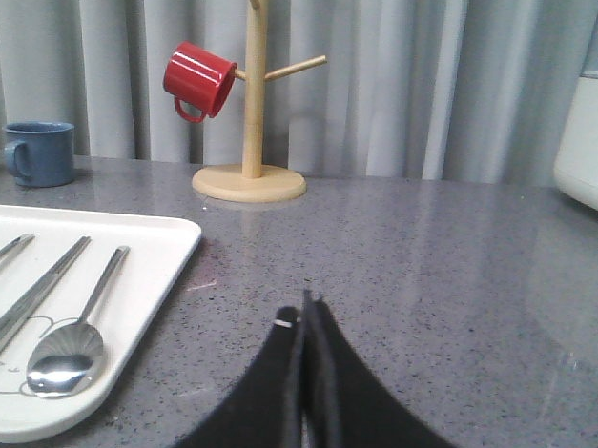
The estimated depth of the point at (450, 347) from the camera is 30.5 cm.
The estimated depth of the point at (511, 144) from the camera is 70.6 cm.
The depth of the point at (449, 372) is 28.1 cm.
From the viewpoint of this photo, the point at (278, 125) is 70.2 cm away.
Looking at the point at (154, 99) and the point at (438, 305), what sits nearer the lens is the point at (438, 305).
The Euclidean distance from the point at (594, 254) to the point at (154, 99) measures 58.7 cm.
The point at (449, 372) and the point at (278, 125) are 49.7 cm apart.
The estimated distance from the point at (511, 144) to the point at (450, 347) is 49.8 cm.
